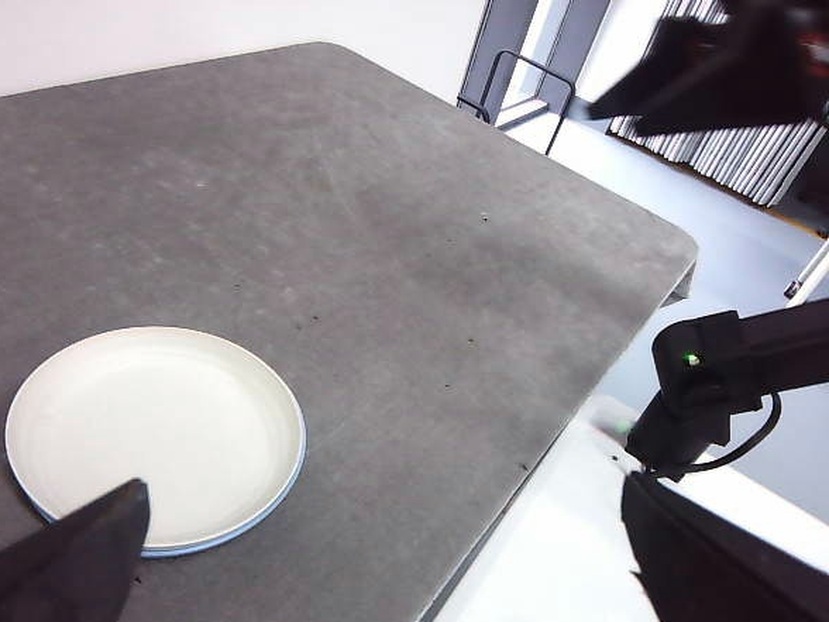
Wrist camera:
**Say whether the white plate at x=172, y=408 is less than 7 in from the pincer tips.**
No

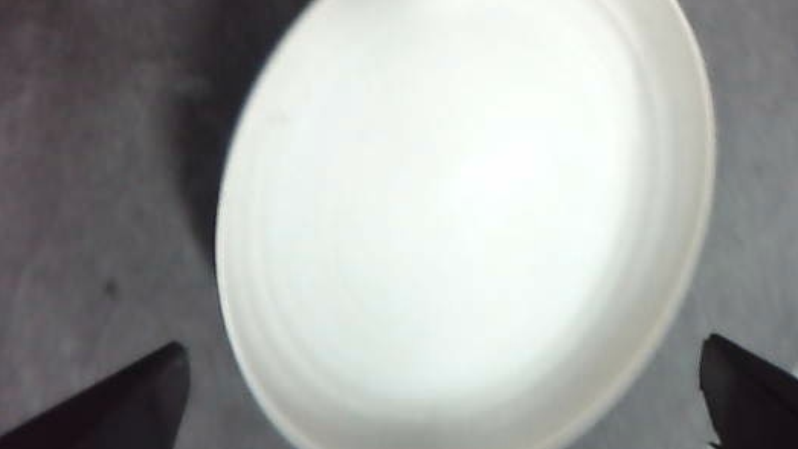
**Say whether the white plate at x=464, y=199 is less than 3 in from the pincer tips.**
No

